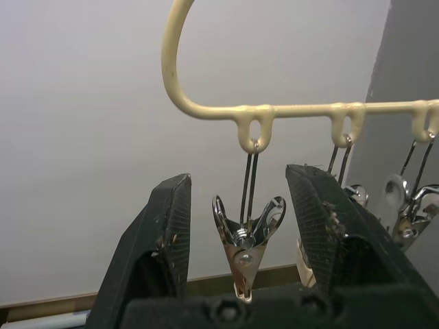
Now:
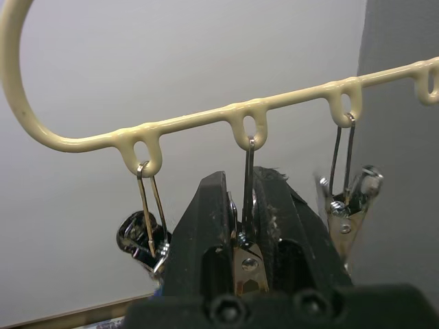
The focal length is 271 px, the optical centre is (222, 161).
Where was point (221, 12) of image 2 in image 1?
[243, 16]
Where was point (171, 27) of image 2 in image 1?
[191, 25]
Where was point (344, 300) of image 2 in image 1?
on the gripper
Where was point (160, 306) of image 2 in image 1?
on the gripper
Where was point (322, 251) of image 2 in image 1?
on the gripper
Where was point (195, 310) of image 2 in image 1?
on the gripper
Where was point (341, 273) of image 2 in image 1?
on the gripper
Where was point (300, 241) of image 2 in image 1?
on the gripper
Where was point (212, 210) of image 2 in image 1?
on the gripper
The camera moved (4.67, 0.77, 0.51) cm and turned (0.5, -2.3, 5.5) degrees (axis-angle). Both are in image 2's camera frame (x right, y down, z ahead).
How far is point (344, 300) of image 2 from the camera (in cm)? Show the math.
In image 1: it moves with the camera, so can't triangulate
Depth by eye ≈ 4.7 cm
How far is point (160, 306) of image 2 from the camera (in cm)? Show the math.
In image 1: it moves with the camera, so can't triangulate
Depth by eye ≈ 5.0 cm
